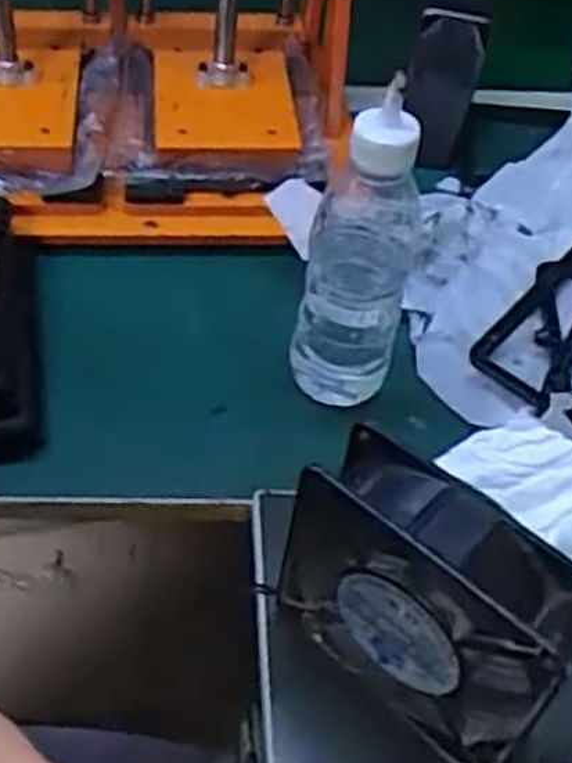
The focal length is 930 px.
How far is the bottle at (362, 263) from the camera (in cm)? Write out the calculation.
Opposite edges: (397, 77), (327, 406)
True size ≈ 18.6 cm
Size in the image = √((397 − 327)² + (406 − 77)²) = 336 px
Depth = focal length × true size ÷ size in the image = 930 × 18.6 ÷ 336 = 51.5 cm
